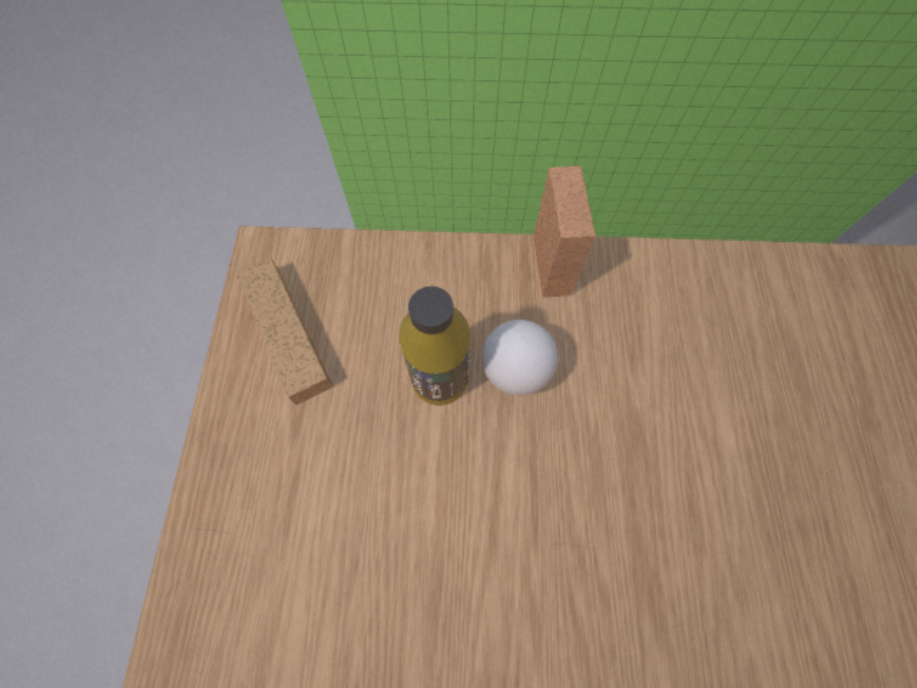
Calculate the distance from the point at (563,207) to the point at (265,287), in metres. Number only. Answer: 0.29
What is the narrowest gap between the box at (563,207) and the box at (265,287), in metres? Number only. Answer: 0.22
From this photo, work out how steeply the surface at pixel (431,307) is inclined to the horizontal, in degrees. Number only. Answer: 0
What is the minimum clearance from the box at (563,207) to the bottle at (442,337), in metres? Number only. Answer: 0.11
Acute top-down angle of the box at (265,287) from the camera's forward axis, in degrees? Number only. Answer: 28
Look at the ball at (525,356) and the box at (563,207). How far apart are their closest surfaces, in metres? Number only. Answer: 0.05
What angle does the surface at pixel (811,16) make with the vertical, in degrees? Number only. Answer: 0
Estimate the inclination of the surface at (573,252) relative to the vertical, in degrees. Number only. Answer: 0
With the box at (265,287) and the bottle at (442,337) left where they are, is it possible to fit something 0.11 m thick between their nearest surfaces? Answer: No
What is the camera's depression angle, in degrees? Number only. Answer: 67
